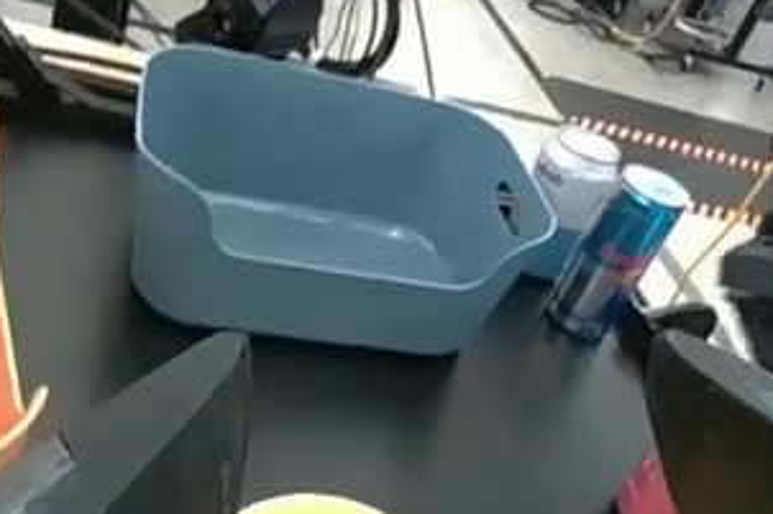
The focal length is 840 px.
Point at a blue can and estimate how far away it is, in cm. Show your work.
Position in the image: (638, 216)
Edges: (568, 334), (661, 175)
Span in pixels = √((661 − 568)² + (334 − 175)²) = 184 px
Physical span ≈ 14.5 cm
Distance = focal length × physical span / span in pixels = 840 × 14.5 / 184 = 66.2 cm
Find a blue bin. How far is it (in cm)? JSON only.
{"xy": [341, 210], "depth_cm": 69.8}
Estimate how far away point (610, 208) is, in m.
0.632
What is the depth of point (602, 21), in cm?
472.8
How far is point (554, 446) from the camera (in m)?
0.559
